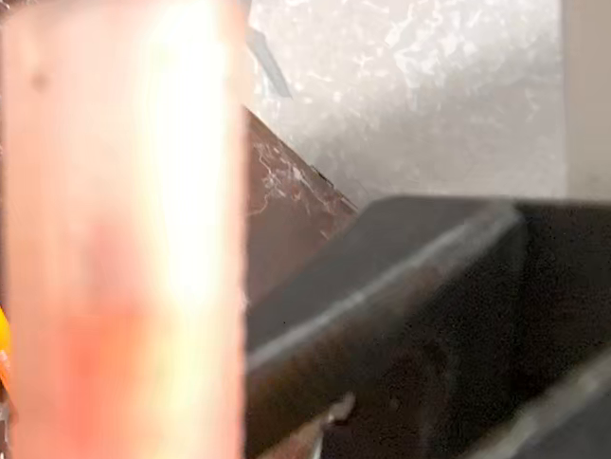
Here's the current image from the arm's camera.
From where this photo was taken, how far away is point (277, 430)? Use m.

Depth: 0.062 metres.

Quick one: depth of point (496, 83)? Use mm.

Looks like 607 millimetres.

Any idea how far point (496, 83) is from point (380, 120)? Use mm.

Looks like 95 millimetres.

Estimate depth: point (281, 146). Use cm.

It's roughly 57.7 centimetres from the lens.

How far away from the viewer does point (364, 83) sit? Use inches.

Close to 24.9 inches.

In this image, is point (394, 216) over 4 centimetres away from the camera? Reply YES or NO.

YES

